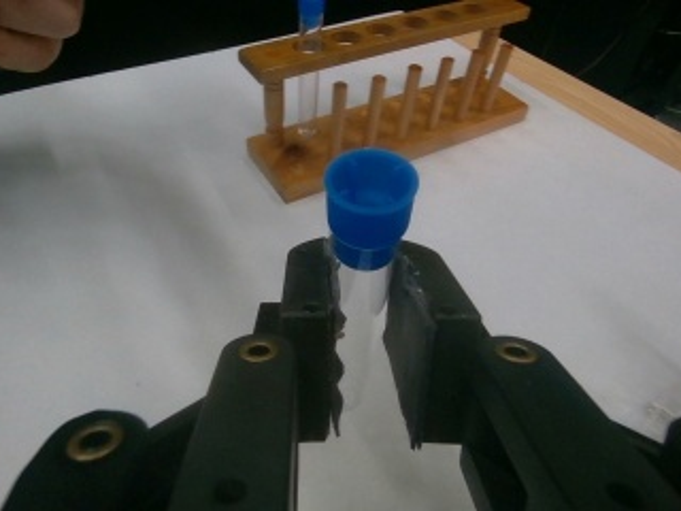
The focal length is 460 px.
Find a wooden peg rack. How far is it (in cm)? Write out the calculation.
Pixel: (413, 122)
Opposite edges: (266, 124), (503, 71)
Span in pixels = sqrt((503 - 266)^2 + (124 - 71)^2) = 243 px
Real span ≈ 19.2 cm
Depth = focal length * real span / span in pixels = 460 * 19.2 / 243 = 36.3 cm
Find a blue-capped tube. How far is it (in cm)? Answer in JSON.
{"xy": [369, 175], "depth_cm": 6.8}
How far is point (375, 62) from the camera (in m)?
0.47
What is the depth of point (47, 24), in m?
0.19
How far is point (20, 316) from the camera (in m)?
0.26
